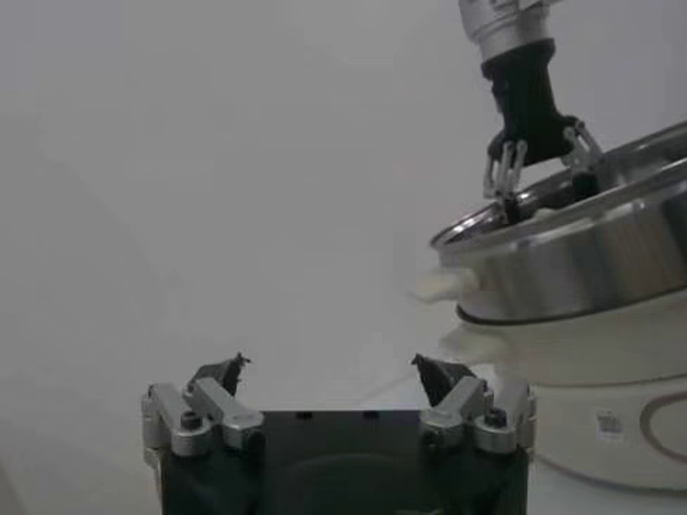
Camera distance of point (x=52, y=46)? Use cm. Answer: roughly 55.9 cm
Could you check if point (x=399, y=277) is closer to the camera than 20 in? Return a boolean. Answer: false
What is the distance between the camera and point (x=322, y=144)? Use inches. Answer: roughly 26.9 in
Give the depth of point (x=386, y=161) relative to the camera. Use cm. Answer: roughly 72.1 cm
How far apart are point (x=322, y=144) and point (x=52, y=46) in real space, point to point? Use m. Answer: roughly 0.378 m
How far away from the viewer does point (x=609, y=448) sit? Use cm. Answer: roughly 31.1 cm
